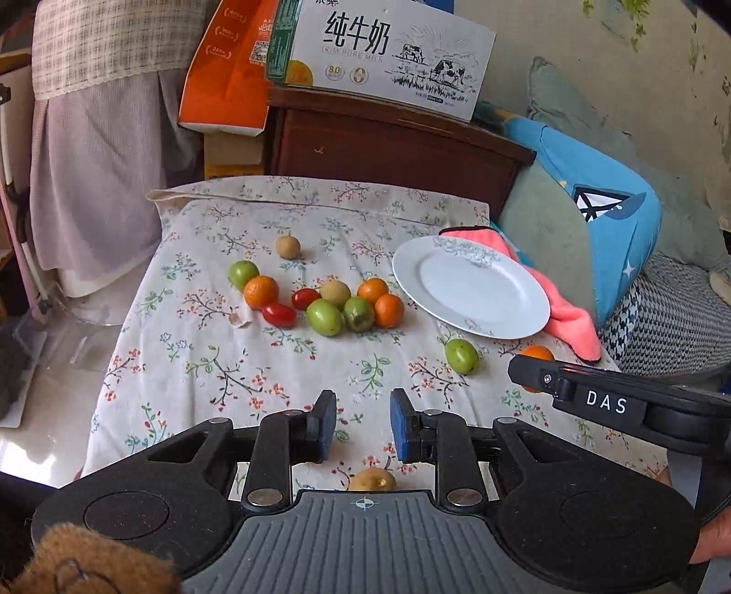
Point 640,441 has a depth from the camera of 27cm.
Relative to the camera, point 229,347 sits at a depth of 27cm.
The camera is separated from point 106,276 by 54cm.
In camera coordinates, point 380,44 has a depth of 43cm.
